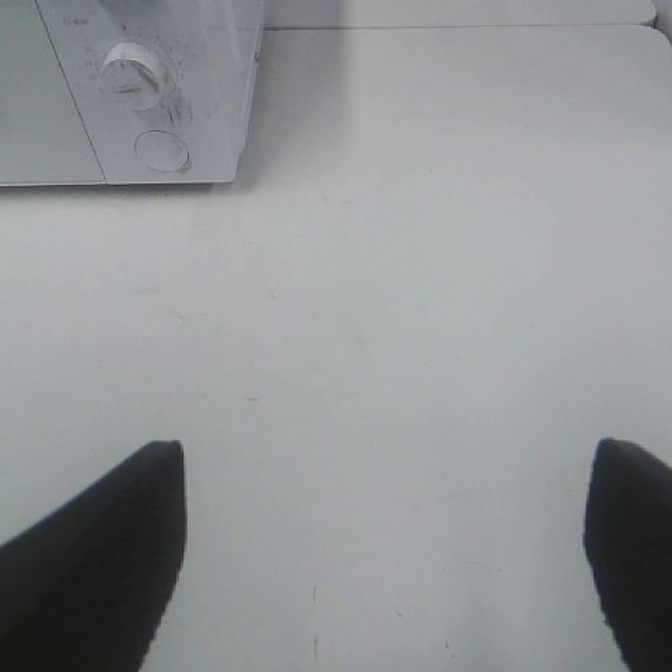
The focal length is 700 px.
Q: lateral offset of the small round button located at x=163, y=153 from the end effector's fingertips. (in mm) The lateral move that lines the hand up with the small round button located at x=163, y=153 is 149 mm to the left.
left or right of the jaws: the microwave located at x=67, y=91 Relative to the end effector, the microwave located at x=67, y=91 falls on the left.
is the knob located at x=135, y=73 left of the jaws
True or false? True.
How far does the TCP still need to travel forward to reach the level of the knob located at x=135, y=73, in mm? Depth-wise, along the approach, the knob located at x=135, y=73 lies in front of the fingers by 348 mm.
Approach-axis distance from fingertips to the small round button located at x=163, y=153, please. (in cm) The forward offset of the small round button located at x=163, y=153 from the gripper's fingertips along the gripper's axis is 39.8 cm.
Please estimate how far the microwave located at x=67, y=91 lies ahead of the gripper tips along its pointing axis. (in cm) The approach depth from the fingertips to the microwave located at x=67, y=91 is about 37.4 cm.
